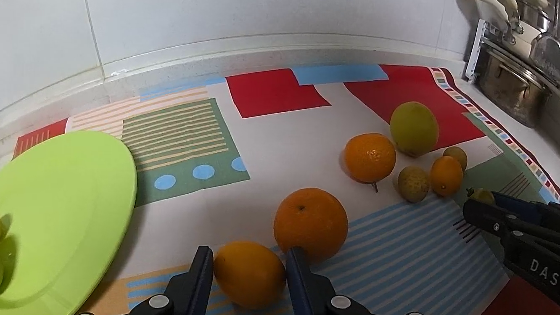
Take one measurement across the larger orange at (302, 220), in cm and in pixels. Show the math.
Physical size ≈ 4.0 cm
Endpoints: (276, 211), (346, 237)
Size in pixels = sqrt((346 - 276)^2 + (237 - 211)^2) = 75 px
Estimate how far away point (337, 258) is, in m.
0.14
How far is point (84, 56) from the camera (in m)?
0.23
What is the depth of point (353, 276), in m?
0.14
